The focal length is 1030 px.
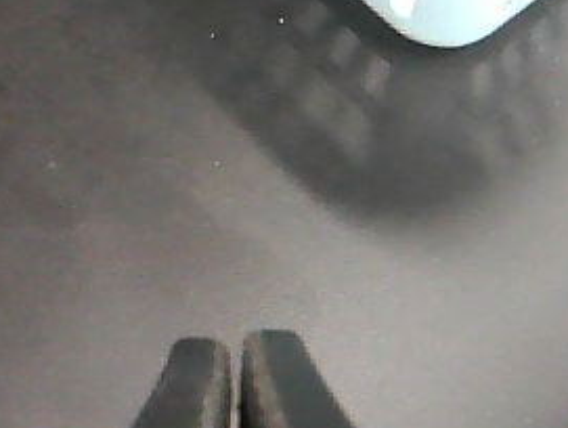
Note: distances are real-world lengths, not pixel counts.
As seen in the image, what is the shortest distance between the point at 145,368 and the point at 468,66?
0.551ft

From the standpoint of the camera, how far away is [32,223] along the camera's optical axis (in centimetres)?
34.3

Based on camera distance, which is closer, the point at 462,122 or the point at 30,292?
the point at 30,292

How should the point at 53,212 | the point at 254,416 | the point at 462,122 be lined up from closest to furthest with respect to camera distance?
the point at 254,416 < the point at 53,212 < the point at 462,122

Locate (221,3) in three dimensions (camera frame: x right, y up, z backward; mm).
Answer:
(-25, 82, -394)

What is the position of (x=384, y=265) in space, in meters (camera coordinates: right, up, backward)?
(0.034, -0.017, -0.349)

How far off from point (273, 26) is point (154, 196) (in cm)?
8.7

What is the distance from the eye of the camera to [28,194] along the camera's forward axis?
13.70 inches

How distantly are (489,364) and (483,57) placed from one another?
0.400 ft

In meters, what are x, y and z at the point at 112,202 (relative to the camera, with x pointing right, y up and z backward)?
(-0.059, 0.004, -0.350)

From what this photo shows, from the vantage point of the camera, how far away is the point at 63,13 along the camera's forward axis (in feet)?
1.261

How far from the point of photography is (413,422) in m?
0.325

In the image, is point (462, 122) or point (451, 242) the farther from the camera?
point (462, 122)

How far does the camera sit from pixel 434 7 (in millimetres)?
366

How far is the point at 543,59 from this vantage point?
0.395m

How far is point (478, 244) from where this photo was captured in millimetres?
356

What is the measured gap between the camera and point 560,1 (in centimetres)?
40.9

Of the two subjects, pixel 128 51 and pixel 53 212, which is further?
pixel 128 51

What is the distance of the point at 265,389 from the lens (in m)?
0.100

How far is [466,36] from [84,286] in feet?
0.541

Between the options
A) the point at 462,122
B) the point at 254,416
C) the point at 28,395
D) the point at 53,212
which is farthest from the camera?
the point at 462,122

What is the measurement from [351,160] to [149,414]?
0.277 m
